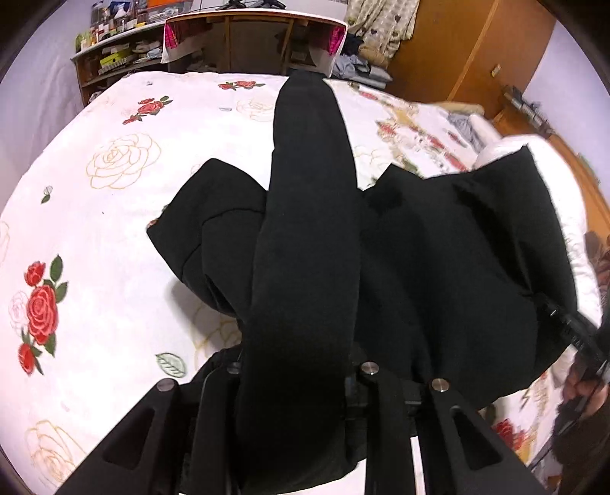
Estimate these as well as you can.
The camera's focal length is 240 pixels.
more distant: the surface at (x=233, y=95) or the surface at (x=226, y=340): the surface at (x=233, y=95)
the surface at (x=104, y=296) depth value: 24.9 centimetres
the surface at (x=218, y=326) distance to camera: 27.6 centimetres
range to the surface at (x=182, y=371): 23.8 centimetres
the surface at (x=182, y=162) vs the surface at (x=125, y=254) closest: the surface at (x=125, y=254)
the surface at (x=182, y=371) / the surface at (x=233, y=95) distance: 76.6 centimetres
